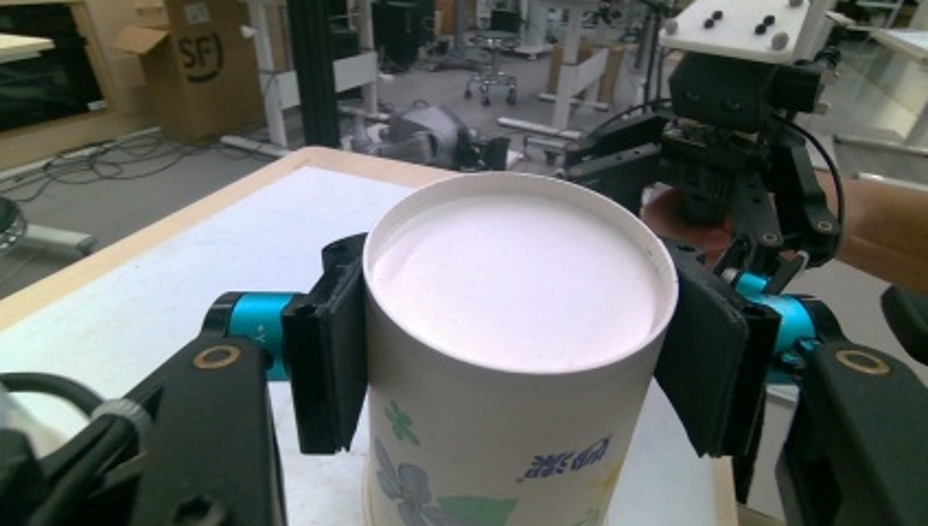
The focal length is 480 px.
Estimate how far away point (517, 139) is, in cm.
255.6
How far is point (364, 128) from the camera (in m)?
2.216
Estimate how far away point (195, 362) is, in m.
0.067
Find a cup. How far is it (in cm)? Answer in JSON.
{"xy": [519, 277], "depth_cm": 9.2}
